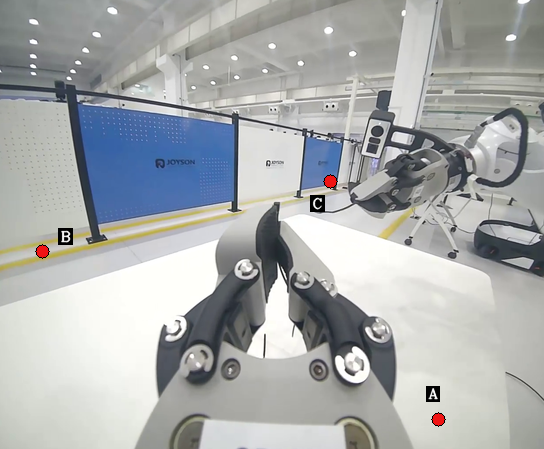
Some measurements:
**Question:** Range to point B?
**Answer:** 4.8 ft

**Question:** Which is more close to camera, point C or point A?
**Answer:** point A

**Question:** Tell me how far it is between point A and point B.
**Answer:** 7.5 ft

